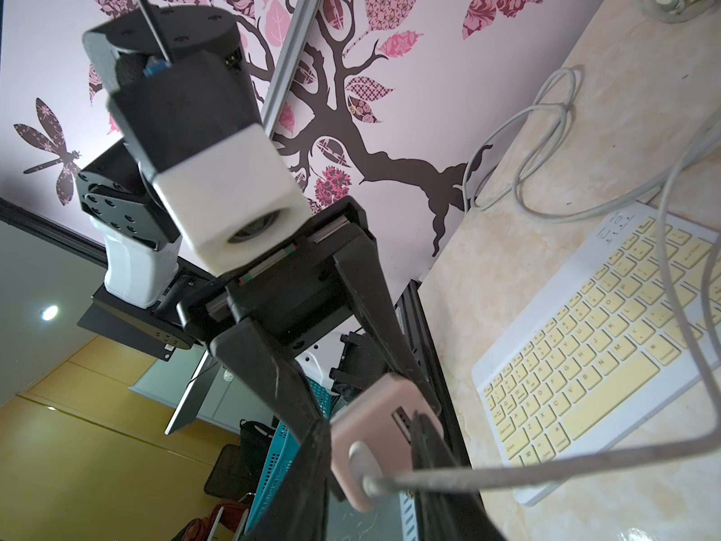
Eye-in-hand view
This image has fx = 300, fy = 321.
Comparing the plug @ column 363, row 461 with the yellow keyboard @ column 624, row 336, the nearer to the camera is the plug.
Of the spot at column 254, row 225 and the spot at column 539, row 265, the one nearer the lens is the spot at column 254, row 225.
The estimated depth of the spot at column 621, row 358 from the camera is 23.6 cm.
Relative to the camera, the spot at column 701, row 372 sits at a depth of 19.2 cm.
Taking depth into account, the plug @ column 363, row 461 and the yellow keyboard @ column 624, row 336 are 25.3 cm apart.
